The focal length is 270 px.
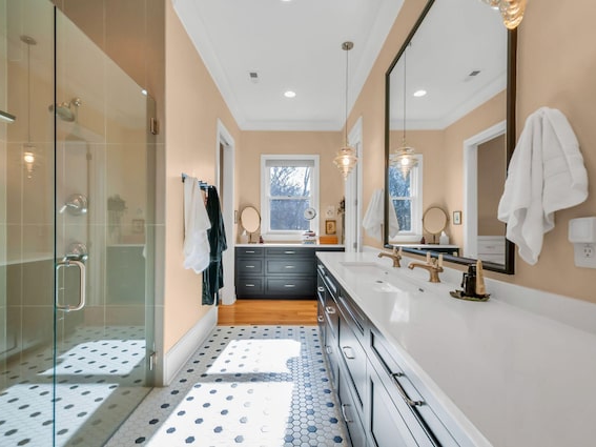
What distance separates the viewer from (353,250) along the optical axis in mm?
3704

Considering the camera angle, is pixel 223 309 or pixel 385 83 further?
pixel 223 309

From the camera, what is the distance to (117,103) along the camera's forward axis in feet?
5.41

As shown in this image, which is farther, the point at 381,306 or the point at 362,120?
the point at 362,120

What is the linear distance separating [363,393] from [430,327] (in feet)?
1.60

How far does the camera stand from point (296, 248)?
4170 mm

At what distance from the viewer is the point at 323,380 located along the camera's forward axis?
79.9 inches

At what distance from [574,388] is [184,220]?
2.28 metres

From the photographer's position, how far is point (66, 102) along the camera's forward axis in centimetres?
132

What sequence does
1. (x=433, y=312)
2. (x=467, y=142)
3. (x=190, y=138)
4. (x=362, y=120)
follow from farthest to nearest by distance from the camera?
(x=362, y=120), (x=190, y=138), (x=467, y=142), (x=433, y=312)

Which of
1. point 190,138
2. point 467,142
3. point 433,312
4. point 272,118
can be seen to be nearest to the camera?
point 433,312

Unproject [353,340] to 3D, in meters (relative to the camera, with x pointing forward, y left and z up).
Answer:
(1.26, -0.26, -0.55)

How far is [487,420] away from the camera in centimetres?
42

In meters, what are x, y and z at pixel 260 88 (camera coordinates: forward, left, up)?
(3.49, 0.51, 1.77)

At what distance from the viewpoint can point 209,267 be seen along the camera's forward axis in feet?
8.26

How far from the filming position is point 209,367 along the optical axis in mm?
2149

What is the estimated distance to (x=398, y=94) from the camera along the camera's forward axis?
2078mm

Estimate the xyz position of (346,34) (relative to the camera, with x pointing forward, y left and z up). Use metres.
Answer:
(2.51, -0.44, 1.77)

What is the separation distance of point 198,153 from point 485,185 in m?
2.30

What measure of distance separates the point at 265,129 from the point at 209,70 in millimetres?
1744

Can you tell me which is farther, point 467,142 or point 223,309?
point 223,309

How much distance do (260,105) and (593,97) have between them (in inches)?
148

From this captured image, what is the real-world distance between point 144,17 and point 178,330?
2.41 meters
